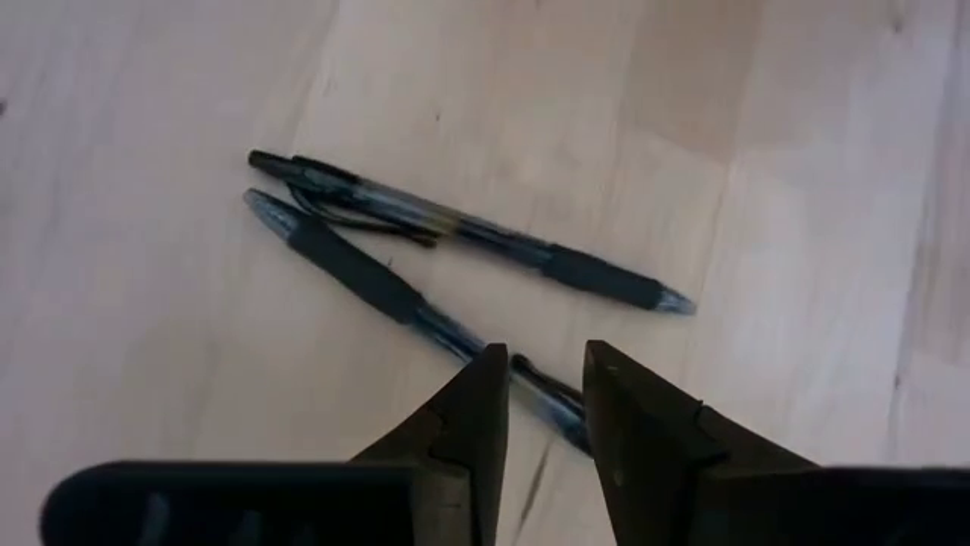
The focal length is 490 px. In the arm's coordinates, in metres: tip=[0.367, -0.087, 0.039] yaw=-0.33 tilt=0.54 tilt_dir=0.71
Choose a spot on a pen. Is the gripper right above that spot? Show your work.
Pen: pixel (419, 219)
Going straight down, the gripper lands at: (480, 354)
Gap right in the image ~ -0.020 m
Gap up in the image ~ 0.041 m
Image right, in the arm's axes = (cos(yaw), sin(yaw)) = (cos(-0.33), sin(-0.33)) = (0.946, -0.324)
Image up, in the arm's axes = (-sin(yaw), cos(yaw)) = (0.324, 0.946)
Move = gap right * image right + gap up * image up = -0.020 * (0.946, -0.324) + 0.041 * (0.324, 0.946) = (-0.006, 0.045) m
Goal = tip + move = (0.367, -0.087) + (-0.006, 0.045) = (0.361, -0.042) m
Length of the move = sqrt((-0.006)**2 + 0.045**2) = 0.045 m
Lined up (within 0.02 m)? 0.045 >= 0.02, so no
